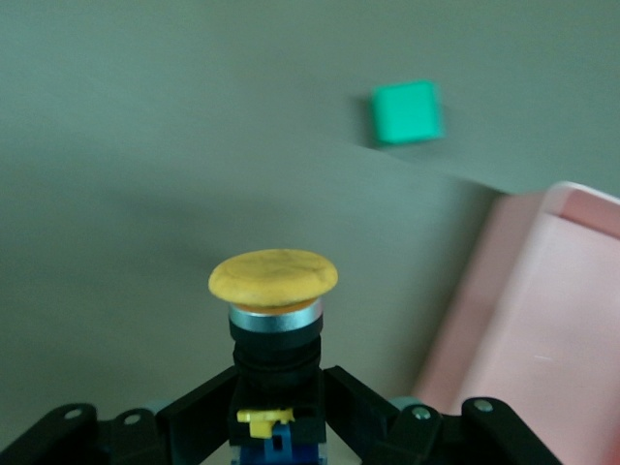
Seen from the camera, the button seen at column 275, row 291 lies at a depth of 106 mm.
Seen from the camera, the spot at pixel column 257, row 248 lies at a depth of 390 mm.
Seen from the camera, the spot at pixel column 105, row 326 lies at a depth of 401 mm.
Seen from the camera, the spot at pixel column 586, row 301 lies at a depth of 393 mm.
Seen from the camera, the spot at pixel column 17, row 329 lies at a depth of 402 mm.
Seen from the camera, the spot at pixel column 132, row 353 lies at a depth of 404 mm.
As the crow flies, the spot at pixel column 257, row 248 to the button seen at column 275, row 291 is 288 mm.
Judging by eye, the spot at pixel column 142, row 79 is 370 mm from the camera.
